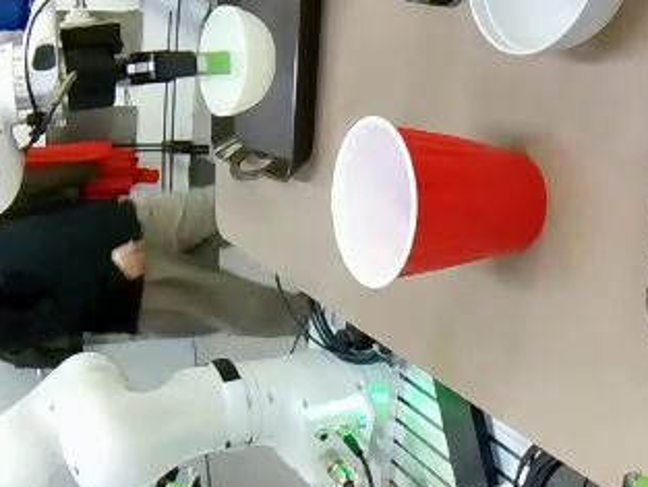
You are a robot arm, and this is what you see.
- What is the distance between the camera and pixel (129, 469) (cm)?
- ~83.7 cm
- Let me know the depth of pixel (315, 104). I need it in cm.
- ~74.3 cm
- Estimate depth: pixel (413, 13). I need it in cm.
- ~57.6 cm
